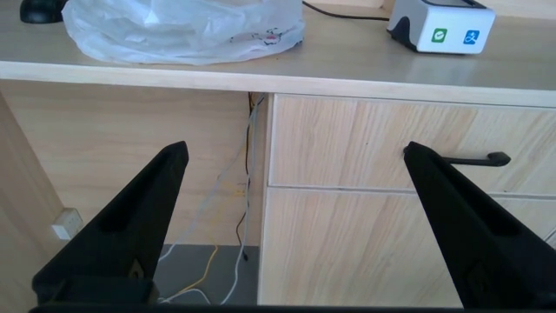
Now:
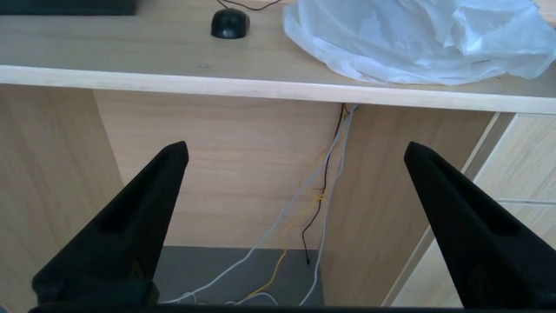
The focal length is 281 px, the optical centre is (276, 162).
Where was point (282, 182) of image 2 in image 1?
[208, 176]
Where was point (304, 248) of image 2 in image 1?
[239, 244]
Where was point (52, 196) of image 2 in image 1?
out of view
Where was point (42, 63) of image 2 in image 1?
out of view
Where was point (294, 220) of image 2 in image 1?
[227, 215]
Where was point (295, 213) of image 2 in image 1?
[226, 208]
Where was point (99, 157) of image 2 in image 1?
[10, 150]
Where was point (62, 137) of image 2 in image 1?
out of view
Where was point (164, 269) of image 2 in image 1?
hidden
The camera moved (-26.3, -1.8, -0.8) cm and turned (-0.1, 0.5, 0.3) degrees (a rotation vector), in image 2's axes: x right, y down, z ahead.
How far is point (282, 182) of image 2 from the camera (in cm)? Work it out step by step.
Same point in image 1: (208, 176)
Lens distortion: small
Corrected for the turn = (208, 176) rotated by (0.1, -0.5, -0.3) degrees = (205, 176)
Parallax in x = 205 - 282 = -77 px
Pixels from centre = 205 - 276 = -71 px
Depth = (focal length · move right - pixels from centre · move ahead) / parallax = (281 · (-26.3) - (-71) · (-0.8)) / (-77) = (-7390.3 - 56.8) / (-77) = -7447.1 / (-77) = 96.7 cm
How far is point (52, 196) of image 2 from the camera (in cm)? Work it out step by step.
Same point in image 1: out of view, so can't triangulate
Depth ≈ 63.0 cm
